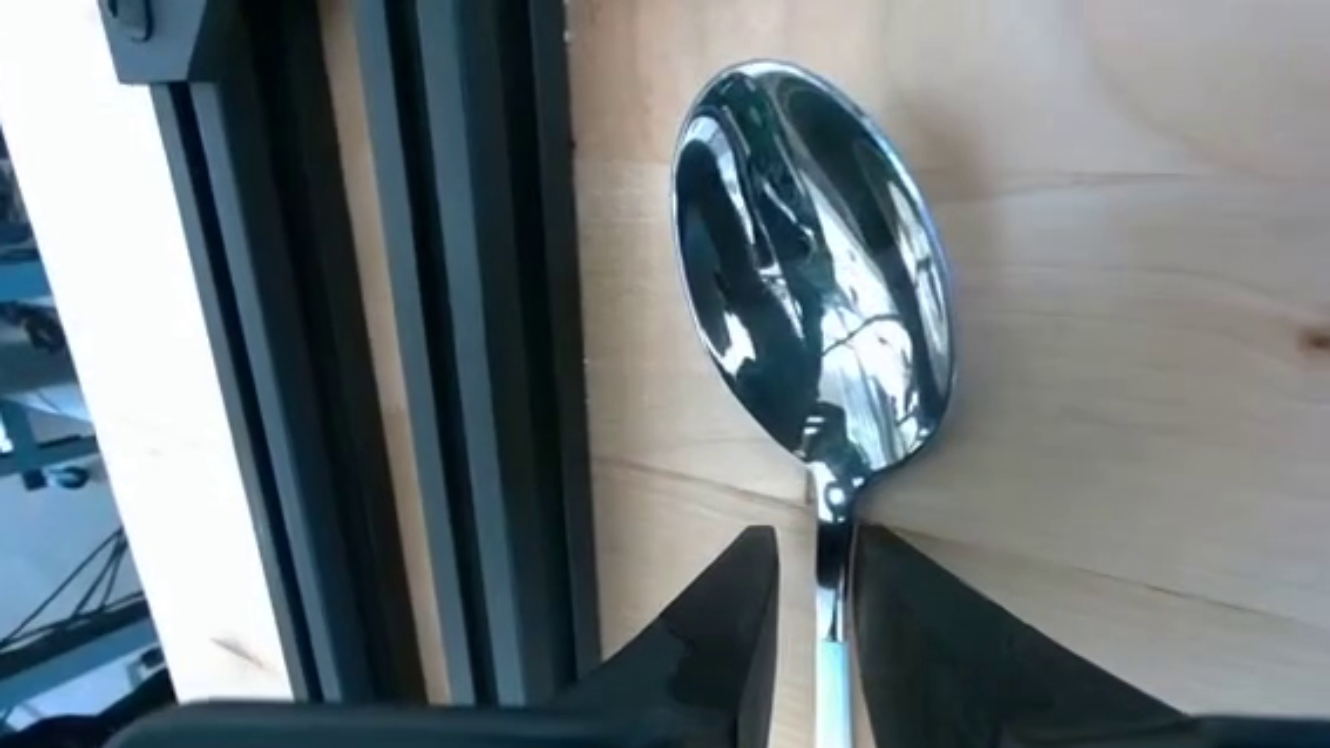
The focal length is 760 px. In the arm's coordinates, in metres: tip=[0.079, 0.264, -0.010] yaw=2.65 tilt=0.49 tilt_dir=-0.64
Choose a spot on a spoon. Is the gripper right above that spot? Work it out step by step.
Spoon: at (812, 287)
Where the gripper would land: (811, 561)
Error right in the image ≈ 0.002 m
Error up in the image ≈ 0.040 m
Image right, in the arm's axes = (cos(yaw), sin(yaw)) = (cos(2.65), sin(2.65)) = (-0.882, 0.472)
Image up, in the arm's axes = (-sin(yaw), cos(yaw)) = (-0.472, -0.882)
Move = error right × image right + error up × image up = 0.002 × (-0.882, 0.472) + 0.040 × (-0.472, -0.882) = (-0.021, -0.034) m
Goal = tip + move = (0.079, 0.264) + (-0.021, -0.034) = (0.058, 0.230) m
Distance to move = √((-0.021)² + (-0.034)²) = 0.040 m
Lined up (within 0.02 m)? 0.040 ≥ 0.02, so no
